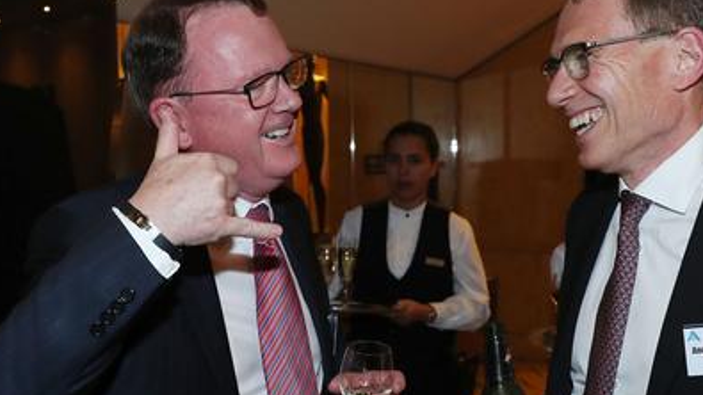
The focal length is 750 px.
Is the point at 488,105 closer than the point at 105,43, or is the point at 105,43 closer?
the point at 105,43

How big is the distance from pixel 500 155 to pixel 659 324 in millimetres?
6605

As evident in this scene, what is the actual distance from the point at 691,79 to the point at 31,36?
2.14 meters

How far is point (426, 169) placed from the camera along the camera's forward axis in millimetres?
3984

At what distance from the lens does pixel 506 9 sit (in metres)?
6.84

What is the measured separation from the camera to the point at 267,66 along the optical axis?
160 centimetres

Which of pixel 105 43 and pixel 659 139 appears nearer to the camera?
pixel 659 139

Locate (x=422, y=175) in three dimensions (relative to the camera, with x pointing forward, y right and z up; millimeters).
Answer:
(3965, 378, 117)

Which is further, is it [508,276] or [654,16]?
[508,276]

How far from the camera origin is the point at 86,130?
9.29ft

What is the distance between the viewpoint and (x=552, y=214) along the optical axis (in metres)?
7.60

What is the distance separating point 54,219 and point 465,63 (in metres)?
6.66

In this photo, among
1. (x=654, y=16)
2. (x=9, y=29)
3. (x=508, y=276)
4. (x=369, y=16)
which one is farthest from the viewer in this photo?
(x=508, y=276)

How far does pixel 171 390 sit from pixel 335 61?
495 centimetres

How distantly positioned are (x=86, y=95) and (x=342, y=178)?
3399 mm

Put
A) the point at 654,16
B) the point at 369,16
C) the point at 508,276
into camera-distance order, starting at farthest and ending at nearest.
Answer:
the point at 508,276 → the point at 369,16 → the point at 654,16

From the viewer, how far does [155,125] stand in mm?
1708

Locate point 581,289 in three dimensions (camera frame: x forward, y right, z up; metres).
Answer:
(1.69, 0.53, -0.21)

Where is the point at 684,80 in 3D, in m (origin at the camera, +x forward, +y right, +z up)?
(1.48, 0.67, 0.23)

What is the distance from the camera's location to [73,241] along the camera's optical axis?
4.59 feet

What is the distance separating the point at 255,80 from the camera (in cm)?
158

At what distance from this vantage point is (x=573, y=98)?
62.5 inches

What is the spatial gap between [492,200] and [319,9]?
3.51 meters
